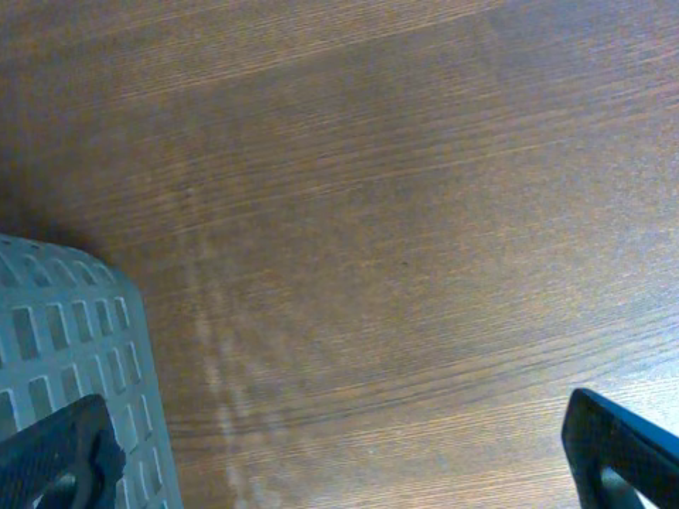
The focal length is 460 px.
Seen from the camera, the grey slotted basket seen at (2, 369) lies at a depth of 20 cm.
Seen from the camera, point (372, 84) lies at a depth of 34 cm.
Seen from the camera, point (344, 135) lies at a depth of 35 cm.
